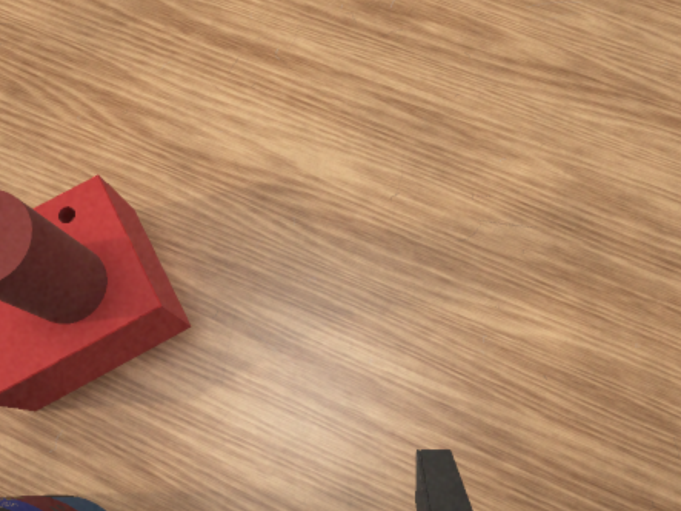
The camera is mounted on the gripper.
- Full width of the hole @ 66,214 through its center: 0.6 cm
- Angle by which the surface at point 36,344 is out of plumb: 90 deg
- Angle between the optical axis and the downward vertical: 15 deg
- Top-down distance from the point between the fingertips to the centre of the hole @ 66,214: 11.3 cm
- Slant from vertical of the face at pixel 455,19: 90 deg
